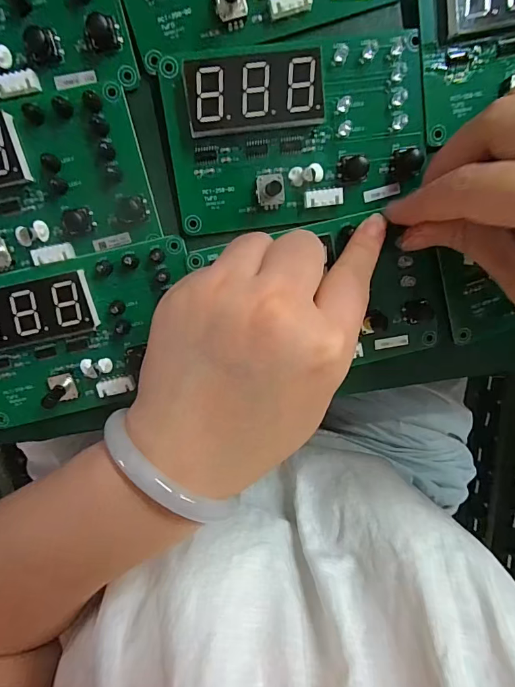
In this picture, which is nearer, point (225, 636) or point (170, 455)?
point (170, 455)

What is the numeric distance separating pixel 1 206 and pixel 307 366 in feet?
0.536

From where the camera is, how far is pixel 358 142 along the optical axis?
7.69 inches

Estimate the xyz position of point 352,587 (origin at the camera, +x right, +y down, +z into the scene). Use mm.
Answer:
(52, 134, 226)

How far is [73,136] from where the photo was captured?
187 mm

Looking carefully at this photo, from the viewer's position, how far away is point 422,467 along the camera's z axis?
0.417 meters

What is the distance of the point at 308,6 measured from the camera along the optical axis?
0.589 feet

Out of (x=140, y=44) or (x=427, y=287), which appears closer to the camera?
(x=140, y=44)

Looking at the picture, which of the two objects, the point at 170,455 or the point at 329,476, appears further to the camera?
the point at 329,476

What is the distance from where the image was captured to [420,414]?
404 mm

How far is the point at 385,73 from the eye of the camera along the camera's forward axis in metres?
0.188

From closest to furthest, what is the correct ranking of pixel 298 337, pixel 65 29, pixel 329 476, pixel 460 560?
pixel 298 337 → pixel 65 29 → pixel 460 560 → pixel 329 476

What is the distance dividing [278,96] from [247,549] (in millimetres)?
225

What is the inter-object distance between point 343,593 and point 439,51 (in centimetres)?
27.1

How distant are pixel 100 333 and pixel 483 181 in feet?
0.589

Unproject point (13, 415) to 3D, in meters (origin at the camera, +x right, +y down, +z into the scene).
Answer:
(-0.129, 0.038, 0.217)

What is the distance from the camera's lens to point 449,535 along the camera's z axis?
0.760 feet

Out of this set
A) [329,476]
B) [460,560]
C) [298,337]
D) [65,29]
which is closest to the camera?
[298,337]

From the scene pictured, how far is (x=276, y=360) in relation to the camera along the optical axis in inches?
5.52

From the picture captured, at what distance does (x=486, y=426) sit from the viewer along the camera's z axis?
862mm

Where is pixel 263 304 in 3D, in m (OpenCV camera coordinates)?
(0.002, -0.013, 0.139)

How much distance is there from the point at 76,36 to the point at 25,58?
0.024 m

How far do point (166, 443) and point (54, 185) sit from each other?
13.1 centimetres
